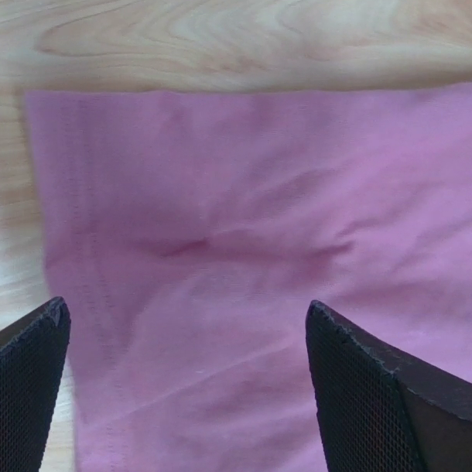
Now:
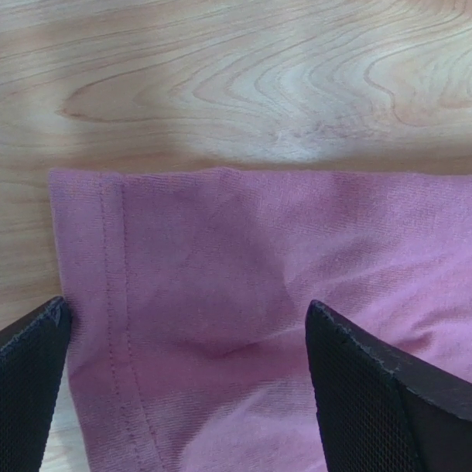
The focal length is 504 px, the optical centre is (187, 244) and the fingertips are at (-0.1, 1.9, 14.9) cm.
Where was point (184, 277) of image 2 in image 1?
[137, 184]
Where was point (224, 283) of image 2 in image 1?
[169, 190]
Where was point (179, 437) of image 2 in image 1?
[132, 309]
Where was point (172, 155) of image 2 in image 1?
[123, 83]
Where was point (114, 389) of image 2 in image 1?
[80, 278]
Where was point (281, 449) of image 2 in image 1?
[224, 335]
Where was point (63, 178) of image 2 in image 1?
[37, 101]
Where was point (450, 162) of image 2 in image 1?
[356, 91]
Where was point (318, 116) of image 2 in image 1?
[241, 52]
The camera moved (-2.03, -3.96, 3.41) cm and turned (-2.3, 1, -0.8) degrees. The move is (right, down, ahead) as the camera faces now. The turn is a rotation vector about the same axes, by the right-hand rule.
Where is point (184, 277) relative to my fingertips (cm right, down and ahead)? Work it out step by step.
Match in image 1: (137, 184)
Lens distortion: small
Corrected for the turn = (137, 184) rotated by (2.3, -1, 0.8) degrees = (129, 162)
Shift in y = 162 - 277 = -115 px
Pixels from centre = 162 - 244 = -82 px
Depth = (focal length · move down - pixels from centre · move ahead) / shift = (504 · (-3.96) - (-82) · 3.41) / (-115) = (-1995.84 - (-279.62)) / (-115) = -1716.22 / (-115) = 14.9 cm
Right of the camera = (x - centre x) · depth / focal length = (184 - 187) · 14.9 / 504 = -0.1 cm
Down from the camera = (y - centre y) · depth / focal length = (277 - 244) · 14.9 / 504 = 1.0 cm
From the fingertips = (right, down, depth) - fingertips = (-0.1, 1.0, 14.9) - (-0.1, 1.9, 14.9) = (0.0, -0.9, 0.0) cm
Between the fingers? maybe
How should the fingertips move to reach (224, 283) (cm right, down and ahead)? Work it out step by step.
Match in image 1: (169, 190)
Lens distortion: small
Corrected for the turn = (169, 190) rotated by (2.3, -1, 0.8) degrees = (161, 169)
Shift in y = 169 - 283 = -114 px
Pixels from centre = 169 - 244 = -75 px
Depth = (focal length · move down - pixels from centre · move ahead) / shift = (504 · (-3.96) - (-75) · 3.41) / (-114) = (-1995.84 - (-255.75)) / (-114) = -1740.09 / (-114) = 15.3 cm
Right of the camera = (x - centre x) · depth / focal length = (224 - 187) · 15.3 / 504 = 1.1 cm
Down from the camera = (y - centre y) · depth / focal length = (283 - 244) · 15.3 / 504 = 1.2 cm
From the fingertips = (right, down, depth) - fingertips = (1.1, 1.2, 15.3) - (-0.1, 1.9, 14.9) = (1.2, -0.7, 0.4) cm
Between the fingers? maybe
